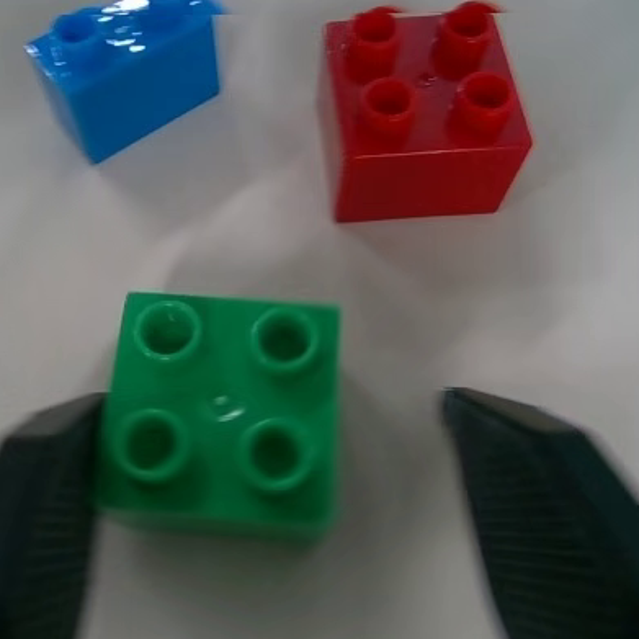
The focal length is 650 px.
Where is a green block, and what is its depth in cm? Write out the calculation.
Location: (219, 415)
Opposite edges: (105, 407), (336, 424)
Apparent size = √((336 − 105)² + (424 − 407)²) = 232 px
True size ≈ 3.2 cm
Distance = focal length × true size ÷ apparent size = 650 × 3.2 ÷ 232 = 9.0 cm
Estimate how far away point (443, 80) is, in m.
0.114
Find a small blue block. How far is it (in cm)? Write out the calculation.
Location: (125, 66)
Opposite edges: (107, 6), (172, 120)
Apparent size = √((172 − 107)² + (120 − 6)²) = 131 px
True size ≈ 2.5 cm
Distance = focal length × true size ÷ apparent size = 650 × 2.5 ÷ 131 = 12.4 cm
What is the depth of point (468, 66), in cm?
11.3
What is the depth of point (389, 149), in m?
0.109
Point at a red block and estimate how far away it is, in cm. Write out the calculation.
Location: (427, 138)
Opposite edges: (418, 17), (431, 215)
Apparent size = √((431 − 418)² + (215 − 17)²) = 198 px
True size ≈ 3.6 cm
Distance = focal length × true size ÷ apparent size = 650 × 3.6 ÷ 198 = 11.8 cm
